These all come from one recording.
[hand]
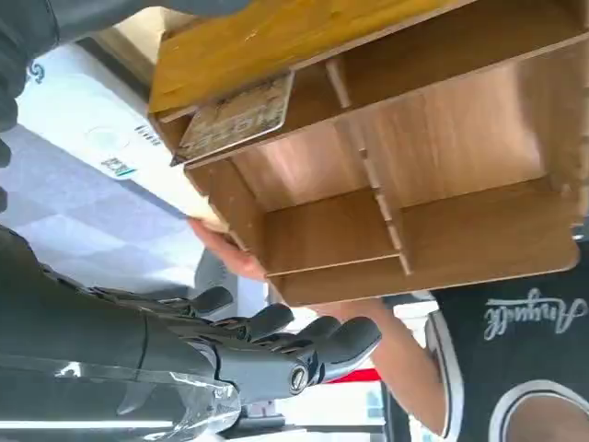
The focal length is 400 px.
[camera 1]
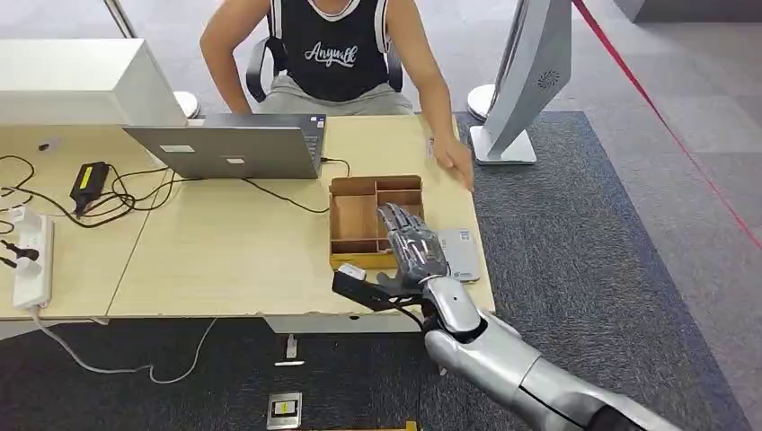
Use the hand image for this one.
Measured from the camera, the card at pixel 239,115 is 0.178 m away.
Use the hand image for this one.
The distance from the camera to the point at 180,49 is 0.221 m.
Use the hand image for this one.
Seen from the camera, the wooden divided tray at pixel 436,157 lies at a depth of 0.265 m.
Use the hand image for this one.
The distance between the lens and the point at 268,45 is 0.192 m.
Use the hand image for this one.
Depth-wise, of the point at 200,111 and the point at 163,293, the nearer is the point at 200,111.
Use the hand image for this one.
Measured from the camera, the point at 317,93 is 0.210 m away.
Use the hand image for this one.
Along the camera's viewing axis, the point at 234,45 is 0.203 m out.
